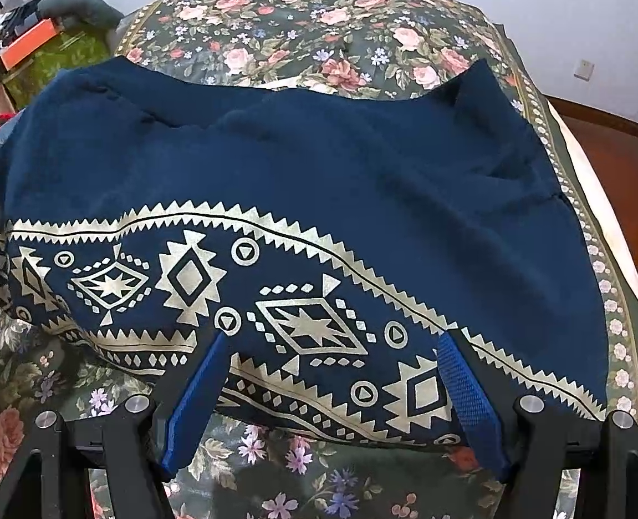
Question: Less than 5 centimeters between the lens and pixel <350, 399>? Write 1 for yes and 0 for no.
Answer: 0

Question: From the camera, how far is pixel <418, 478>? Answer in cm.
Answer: ~13.9 centimeters

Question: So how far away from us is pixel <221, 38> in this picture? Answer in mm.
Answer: ~445 millimeters

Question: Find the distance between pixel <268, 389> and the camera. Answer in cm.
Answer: ~12.9 centimeters

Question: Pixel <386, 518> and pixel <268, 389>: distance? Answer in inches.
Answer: ~3.5 inches

